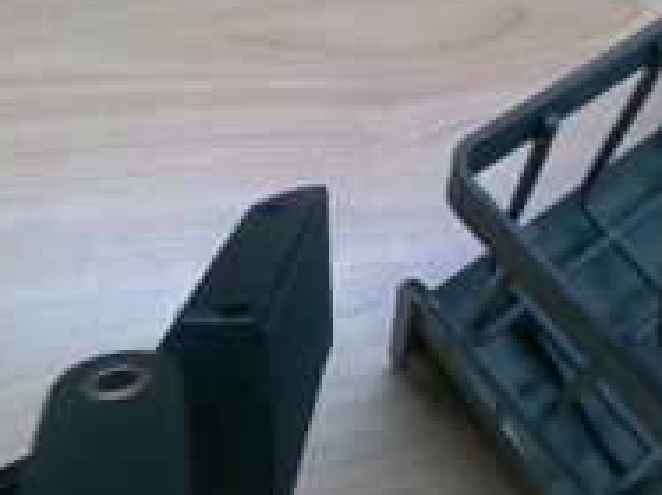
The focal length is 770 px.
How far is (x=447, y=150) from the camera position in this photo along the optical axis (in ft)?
0.759

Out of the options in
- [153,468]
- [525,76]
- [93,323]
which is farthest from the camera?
[525,76]

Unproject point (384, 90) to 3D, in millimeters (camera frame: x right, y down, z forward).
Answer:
(17, -50, 240)

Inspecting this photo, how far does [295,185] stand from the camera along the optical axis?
226 millimetres

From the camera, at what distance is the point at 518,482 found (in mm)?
192

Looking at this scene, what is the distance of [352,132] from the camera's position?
23.4 cm

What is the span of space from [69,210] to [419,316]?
0.105m

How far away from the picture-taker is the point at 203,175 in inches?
8.94

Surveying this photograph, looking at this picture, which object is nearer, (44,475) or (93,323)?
(44,475)

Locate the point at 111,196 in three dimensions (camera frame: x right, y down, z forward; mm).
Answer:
(-60, -15, 224)

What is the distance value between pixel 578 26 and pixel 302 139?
0.104 m

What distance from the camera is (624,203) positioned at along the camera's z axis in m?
0.214

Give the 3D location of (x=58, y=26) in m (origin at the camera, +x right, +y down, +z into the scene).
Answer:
(-0.084, -0.070, 0.249)

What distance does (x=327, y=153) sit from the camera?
230 mm

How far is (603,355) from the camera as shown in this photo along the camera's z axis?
9.8 cm

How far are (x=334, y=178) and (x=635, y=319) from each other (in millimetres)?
94

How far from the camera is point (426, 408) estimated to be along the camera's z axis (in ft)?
0.655

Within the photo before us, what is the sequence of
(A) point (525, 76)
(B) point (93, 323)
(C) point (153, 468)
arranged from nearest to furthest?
(C) point (153, 468), (B) point (93, 323), (A) point (525, 76)

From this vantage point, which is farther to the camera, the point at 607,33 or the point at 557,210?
the point at 607,33

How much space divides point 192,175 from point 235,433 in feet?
0.513

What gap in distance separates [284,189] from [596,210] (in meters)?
0.090

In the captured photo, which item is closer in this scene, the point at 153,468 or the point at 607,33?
the point at 153,468

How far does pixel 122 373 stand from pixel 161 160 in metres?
0.164
